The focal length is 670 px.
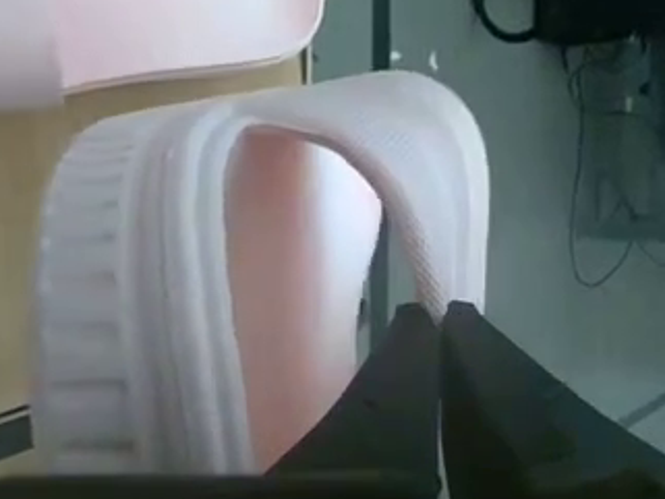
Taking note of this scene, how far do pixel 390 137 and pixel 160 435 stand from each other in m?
0.065

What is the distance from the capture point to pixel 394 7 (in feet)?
6.000

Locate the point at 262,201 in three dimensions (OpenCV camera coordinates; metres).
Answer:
(-0.014, -0.010, 0.134)

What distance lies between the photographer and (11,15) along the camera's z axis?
0.175 metres

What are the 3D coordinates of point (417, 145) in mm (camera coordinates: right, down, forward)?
(16, -20, 125)

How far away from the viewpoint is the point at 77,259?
0.120 metres

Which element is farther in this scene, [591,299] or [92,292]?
[591,299]

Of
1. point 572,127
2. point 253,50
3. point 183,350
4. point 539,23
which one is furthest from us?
point 572,127

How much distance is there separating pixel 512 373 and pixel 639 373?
3.537 metres

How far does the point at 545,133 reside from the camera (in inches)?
96.63

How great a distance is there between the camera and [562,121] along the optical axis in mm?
2535

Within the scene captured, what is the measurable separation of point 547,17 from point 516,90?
0.271m

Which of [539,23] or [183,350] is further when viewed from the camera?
[539,23]

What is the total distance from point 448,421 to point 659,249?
350.3 centimetres

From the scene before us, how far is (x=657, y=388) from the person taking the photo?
11.190 ft

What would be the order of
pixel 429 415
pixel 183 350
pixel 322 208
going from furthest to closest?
pixel 322 208
pixel 183 350
pixel 429 415

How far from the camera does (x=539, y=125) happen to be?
95.02 inches

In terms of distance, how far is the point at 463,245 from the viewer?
4.79 inches

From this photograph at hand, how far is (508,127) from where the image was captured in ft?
7.450

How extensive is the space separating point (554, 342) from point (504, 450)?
2.745 metres

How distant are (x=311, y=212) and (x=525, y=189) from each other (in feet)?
7.727

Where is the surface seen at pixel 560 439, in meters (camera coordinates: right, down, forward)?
(0.022, 0.018, 0.063)

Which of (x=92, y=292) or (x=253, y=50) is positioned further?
(x=253, y=50)
